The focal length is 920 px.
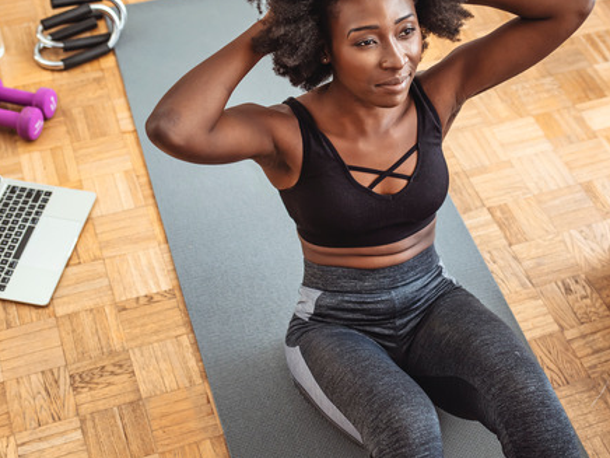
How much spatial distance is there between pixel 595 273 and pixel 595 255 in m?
0.06

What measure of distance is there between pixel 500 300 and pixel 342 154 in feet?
2.34

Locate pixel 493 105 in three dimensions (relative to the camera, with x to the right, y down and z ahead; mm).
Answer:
(502, -328, 2429)

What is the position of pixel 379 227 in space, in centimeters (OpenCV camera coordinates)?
(12, 0, 149)

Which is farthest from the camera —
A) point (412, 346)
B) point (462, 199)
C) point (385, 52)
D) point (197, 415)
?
point (462, 199)

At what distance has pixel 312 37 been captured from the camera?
1.33 metres

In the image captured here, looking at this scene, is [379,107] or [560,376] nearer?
[379,107]

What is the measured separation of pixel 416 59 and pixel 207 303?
2.78 ft

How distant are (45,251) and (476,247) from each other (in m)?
0.97

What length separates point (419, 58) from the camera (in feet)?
4.51

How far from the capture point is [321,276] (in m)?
1.55

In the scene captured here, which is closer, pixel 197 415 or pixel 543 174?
pixel 197 415

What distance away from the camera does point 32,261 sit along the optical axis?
208 centimetres

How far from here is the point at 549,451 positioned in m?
1.32

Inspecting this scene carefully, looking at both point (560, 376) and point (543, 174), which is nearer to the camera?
point (560, 376)

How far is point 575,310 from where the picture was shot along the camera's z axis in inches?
78.2

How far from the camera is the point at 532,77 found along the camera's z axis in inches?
98.8

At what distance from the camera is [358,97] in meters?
1.40

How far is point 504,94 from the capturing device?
246 centimetres

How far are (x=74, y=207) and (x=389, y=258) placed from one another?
94 cm

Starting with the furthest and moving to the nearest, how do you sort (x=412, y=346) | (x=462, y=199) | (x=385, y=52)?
(x=462, y=199), (x=412, y=346), (x=385, y=52)

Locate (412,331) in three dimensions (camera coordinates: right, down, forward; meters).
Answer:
(0.18, 0.17, 1.55)

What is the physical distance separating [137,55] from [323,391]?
1.39 meters
